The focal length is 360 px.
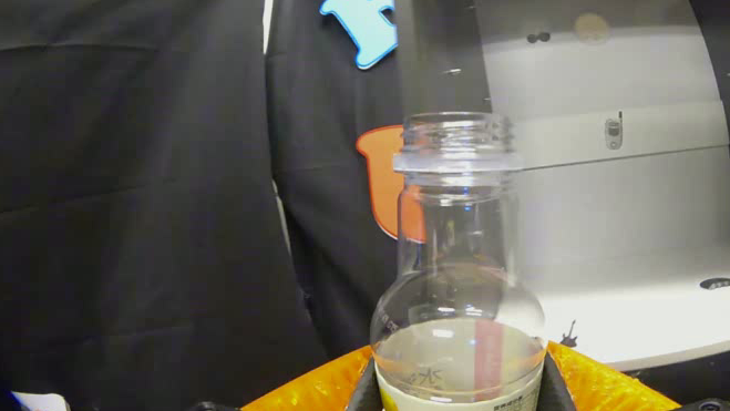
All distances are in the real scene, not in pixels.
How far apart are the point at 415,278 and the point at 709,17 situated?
558 mm

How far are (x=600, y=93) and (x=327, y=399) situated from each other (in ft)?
1.66

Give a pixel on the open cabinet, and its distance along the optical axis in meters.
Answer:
(617, 119), 0.373 meters

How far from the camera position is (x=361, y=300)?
0.87m

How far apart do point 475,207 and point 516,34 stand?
0.48 m

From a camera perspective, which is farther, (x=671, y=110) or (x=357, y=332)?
(x=357, y=332)

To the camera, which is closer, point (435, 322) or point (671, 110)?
point (435, 322)

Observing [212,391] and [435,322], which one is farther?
[212,391]

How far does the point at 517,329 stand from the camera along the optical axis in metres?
0.09

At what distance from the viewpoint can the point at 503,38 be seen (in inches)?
17.47

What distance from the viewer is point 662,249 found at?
0.37m

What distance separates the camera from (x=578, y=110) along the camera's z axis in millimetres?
406

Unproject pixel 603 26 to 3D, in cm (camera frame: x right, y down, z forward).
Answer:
(32.5, -30.2, 36.5)

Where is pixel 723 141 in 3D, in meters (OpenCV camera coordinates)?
(0.481, -0.099, 0.290)

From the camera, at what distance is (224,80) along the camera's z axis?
82.8 centimetres

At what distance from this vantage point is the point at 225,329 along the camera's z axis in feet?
2.63

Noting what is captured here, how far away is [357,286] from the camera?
0.86m

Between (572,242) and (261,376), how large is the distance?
2.777ft
